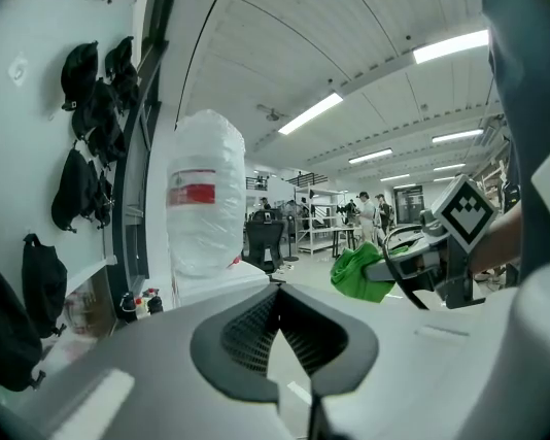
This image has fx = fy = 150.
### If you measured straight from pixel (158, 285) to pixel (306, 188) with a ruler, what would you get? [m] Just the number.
3.80

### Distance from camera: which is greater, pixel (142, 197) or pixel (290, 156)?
pixel (290, 156)

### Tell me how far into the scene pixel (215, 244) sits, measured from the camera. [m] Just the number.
0.39

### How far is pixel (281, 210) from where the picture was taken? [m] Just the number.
4.36

